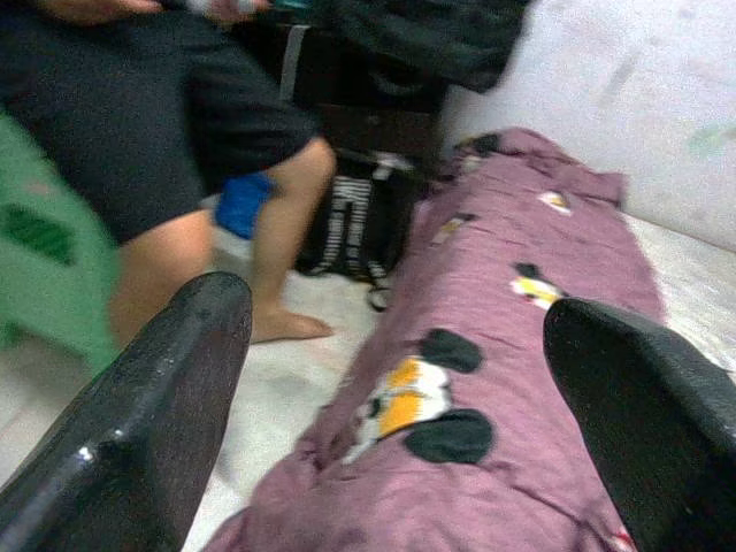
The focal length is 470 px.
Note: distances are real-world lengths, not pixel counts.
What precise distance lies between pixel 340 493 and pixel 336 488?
19 mm

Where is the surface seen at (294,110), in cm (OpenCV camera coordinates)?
(-14.2, -31.3, 88.3)

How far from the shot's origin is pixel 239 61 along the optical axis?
0.828 meters

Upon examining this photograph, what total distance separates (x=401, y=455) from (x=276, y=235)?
0.578 m

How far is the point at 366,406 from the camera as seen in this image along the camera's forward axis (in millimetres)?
644

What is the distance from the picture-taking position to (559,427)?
0.546 m

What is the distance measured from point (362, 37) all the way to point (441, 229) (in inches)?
17.87

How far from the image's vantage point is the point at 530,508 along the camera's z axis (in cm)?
43.0

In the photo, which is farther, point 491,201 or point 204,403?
point 491,201

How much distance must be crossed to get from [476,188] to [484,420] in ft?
2.507

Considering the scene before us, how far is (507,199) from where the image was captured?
1.107 meters

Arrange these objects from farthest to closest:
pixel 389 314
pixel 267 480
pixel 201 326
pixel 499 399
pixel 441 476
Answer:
pixel 389 314
pixel 267 480
pixel 499 399
pixel 441 476
pixel 201 326

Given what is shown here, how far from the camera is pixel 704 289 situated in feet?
3.603

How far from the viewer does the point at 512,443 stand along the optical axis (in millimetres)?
497

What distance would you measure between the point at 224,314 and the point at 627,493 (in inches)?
2.90

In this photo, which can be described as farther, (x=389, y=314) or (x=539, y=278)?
(x=389, y=314)

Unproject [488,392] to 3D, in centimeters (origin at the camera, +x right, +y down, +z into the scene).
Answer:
(14.2, 14.0, 56.2)

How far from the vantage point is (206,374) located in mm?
75

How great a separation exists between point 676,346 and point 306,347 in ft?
3.615

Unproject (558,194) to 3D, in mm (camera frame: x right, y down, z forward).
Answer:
(485, -210, 1201)

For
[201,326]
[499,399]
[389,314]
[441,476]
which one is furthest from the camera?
[389,314]

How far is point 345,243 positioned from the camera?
4.294ft

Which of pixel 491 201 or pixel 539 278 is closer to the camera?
pixel 539 278
